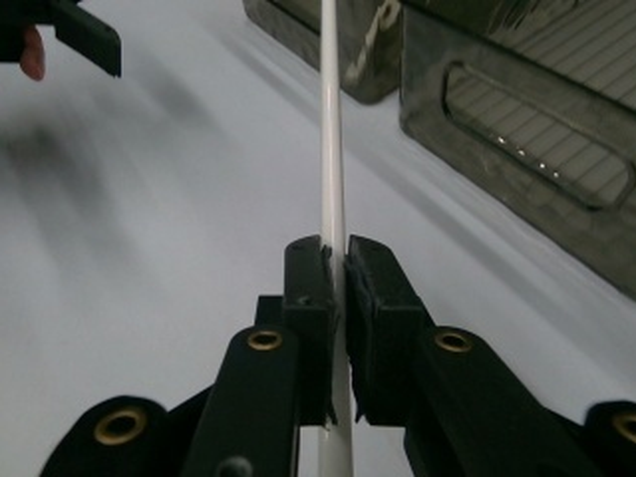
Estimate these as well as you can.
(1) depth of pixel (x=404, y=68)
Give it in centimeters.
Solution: 21.2cm
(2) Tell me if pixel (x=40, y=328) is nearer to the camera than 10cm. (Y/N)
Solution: N
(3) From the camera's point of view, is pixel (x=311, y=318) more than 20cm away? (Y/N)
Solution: N
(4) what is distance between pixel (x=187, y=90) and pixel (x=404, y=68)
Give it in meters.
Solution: 0.162m
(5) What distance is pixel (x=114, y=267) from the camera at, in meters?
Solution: 0.227m
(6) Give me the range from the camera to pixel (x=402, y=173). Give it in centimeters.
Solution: 23.4cm
